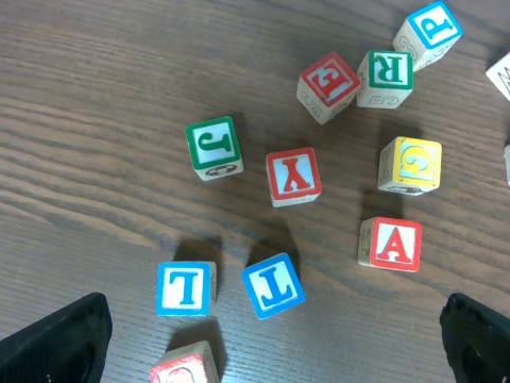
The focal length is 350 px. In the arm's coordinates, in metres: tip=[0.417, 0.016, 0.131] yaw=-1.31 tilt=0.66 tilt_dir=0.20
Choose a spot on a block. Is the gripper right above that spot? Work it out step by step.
Block: pixel (274, 288)
Where the gripper would land: (262, 287)
Gap right in the picture ≈ 0.007 m
Gap up in the picture ≈ -0.001 m
Picture right, in the arm's axes = (cos(yaw), sin(yaw)) = (cos(-1.31), sin(-1.31)) = (0.258, -0.966)
Picture up, in the arm's axes = (-sin(yaw), cos(yaw)) = (0.966, 0.258)
Move = gap right * picture right + gap up * picture up = 0.007 * (0.258, -0.966) + (-0.001) * (0.966, 0.258) = (0.001, -0.007) m
Goal = tip + move = (0.417, 0.016) + (0.001, -0.007) = (0.418, 0.009) m
Distance to move = sqrt(0.001^2 + (-0.007)^2) = 0.007 m
Lined up (within 0.02 m)? 0.007 < 0.02, so yes
